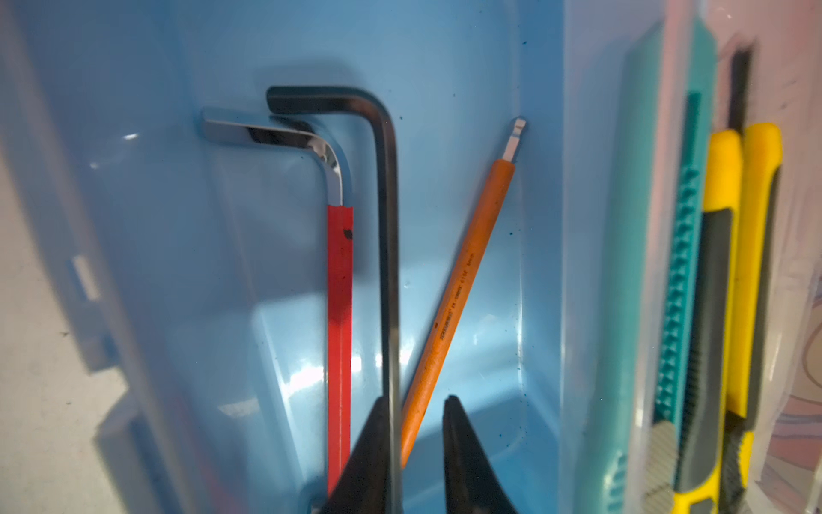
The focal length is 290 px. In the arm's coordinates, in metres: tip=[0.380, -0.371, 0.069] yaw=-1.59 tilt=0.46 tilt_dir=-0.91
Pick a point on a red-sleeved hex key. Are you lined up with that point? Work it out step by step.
Red-sleeved hex key: pixel (340, 311)
Spot straight below the gripper: (371, 342)
Error right in the image ≈ -0.016 m
Error up in the image ≈ 0.021 m
Image right, in the arm's axes = (cos(yaw), sin(yaw)) = (cos(-1.59), sin(-1.59)) = (-0.019, -1.000)
Image up, in the arm's axes = (-sin(yaw), cos(yaw)) = (1.000, -0.019)
Move = error right × image right + error up × image up = -0.016 × (-0.019, -1.000) + 0.021 × (1.000, -0.019) = (0.021, 0.016) m
New position = tip + move = (0.380, -0.371) + (0.021, 0.016) = (0.401, -0.355) m
Length of the move = √(0.021² + 0.016²) = 0.026 m
Lined up (within 0.02 m)? 0.026 ≥ 0.02, so no
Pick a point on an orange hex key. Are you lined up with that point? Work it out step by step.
Orange hex key: pixel (462, 267)
Spot straight below the gripper: (371, 342)
Error right in the image ≈ 0.046 m
Error up in the image ≈ 0.033 m
Image right, in the arm's axes = (cos(yaw), sin(yaw)) = (cos(-1.59), sin(-1.59)) = (-0.019, -1.000)
Image up, in the arm's axes = (-sin(yaw), cos(yaw)) = (1.000, -0.019)
Move = error right × image right + error up × image up = 0.046 × (-0.019, -1.000) + 0.033 × (1.000, -0.019) = (0.032, -0.047) m
New position = tip + move = (0.380, -0.371) + (0.032, -0.047) = (0.412, -0.418) m
Length of the move = √(0.032² + (-0.047)²) = 0.057 m
Lined up (within 0.02 m)? 0.057 ≥ 0.02, so no
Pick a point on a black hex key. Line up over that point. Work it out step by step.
Black hex key: pixel (387, 222)
Spot straight below the gripper: (371, 342)
Error right in the image ≈ 0.006 m
Error up in the image ≈ 0.056 m
Image right, in the arm's axes = (cos(yaw), sin(yaw)) = (cos(-1.59), sin(-1.59)) = (-0.019, -1.000)
Image up, in the arm's axes = (-sin(yaw), cos(yaw)) = (1.000, -0.019)
Move = error right × image right + error up × image up = 0.006 × (-0.019, -1.000) + 0.056 × (1.000, -0.019) = (0.056, -0.007) m
New position = tip + move = (0.380, -0.371) + (0.056, -0.007) = (0.436, -0.378) m
Length of the move = √(0.056² + (-0.007)²) = 0.056 m
Lined up to begin with (within 0.02 m)? 0.056 ≥ 0.02, so no
